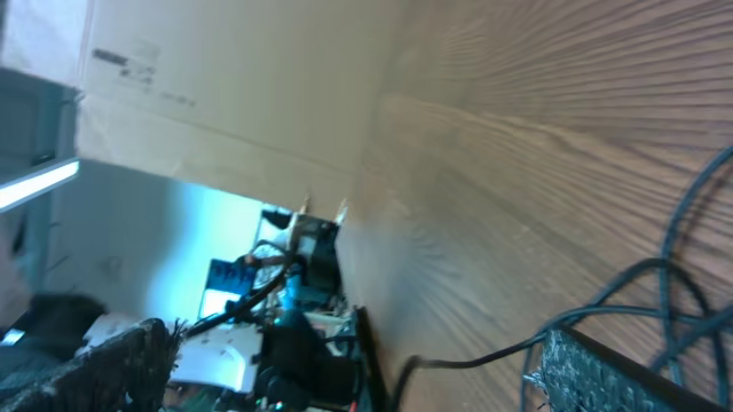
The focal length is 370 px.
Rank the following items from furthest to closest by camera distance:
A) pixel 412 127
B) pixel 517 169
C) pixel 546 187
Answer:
pixel 412 127 > pixel 517 169 > pixel 546 187

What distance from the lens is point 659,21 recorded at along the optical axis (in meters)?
0.235

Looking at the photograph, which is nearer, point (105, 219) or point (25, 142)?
point (25, 142)

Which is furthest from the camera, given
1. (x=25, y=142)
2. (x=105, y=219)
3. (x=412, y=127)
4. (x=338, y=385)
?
(x=105, y=219)

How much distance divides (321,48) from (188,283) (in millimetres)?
3426

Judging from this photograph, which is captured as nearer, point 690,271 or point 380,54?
point 690,271

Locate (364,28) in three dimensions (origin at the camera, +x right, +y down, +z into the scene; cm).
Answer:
(0.3, -42.8, 90.0)

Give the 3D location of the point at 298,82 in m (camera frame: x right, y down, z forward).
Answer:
(-0.161, -0.298, 0.916)

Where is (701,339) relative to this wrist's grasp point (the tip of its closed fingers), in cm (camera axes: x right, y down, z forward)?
(15.8, 2.9, 7.8)

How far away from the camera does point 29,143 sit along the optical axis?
282.8 cm

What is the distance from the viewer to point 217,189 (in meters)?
0.956

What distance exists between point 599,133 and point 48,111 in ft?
12.435

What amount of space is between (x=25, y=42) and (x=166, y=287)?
3.330 m

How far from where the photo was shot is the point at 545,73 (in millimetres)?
332

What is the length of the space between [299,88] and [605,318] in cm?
84.2

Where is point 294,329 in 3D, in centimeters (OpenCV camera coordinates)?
(-9.2, 16.8, 49.9)

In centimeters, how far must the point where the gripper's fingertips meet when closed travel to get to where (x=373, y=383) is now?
44.4

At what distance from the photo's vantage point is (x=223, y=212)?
11.696 feet

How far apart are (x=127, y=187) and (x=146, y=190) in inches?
6.18

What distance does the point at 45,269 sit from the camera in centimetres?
342.2

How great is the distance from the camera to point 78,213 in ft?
11.010

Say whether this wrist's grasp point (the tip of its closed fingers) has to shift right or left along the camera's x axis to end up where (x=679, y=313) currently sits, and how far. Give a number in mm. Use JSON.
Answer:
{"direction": "right", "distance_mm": 157}

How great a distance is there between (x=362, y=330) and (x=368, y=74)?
621mm

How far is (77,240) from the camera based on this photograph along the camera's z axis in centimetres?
341.4

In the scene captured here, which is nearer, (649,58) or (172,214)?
(649,58)

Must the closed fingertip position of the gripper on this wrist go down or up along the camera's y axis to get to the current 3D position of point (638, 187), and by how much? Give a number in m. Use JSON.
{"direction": "up", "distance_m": 0.045}

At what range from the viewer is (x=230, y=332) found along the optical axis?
46.5 centimetres
